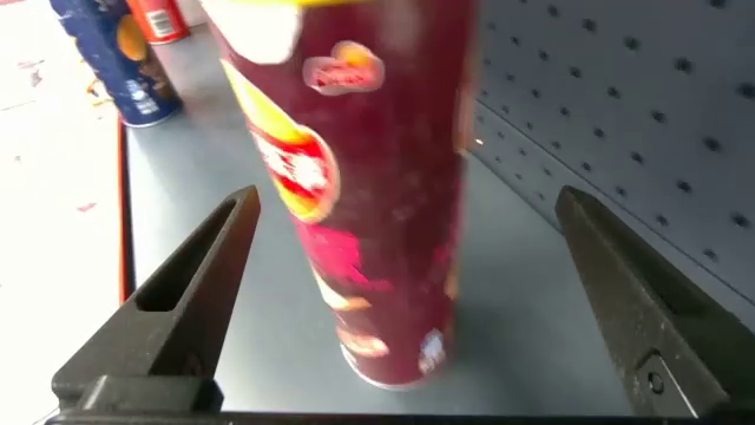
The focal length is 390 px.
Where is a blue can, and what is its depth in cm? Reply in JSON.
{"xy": [98, 21], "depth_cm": 35.1}
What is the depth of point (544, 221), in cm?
30.2
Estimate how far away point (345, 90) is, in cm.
8.6
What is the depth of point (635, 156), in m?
0.219
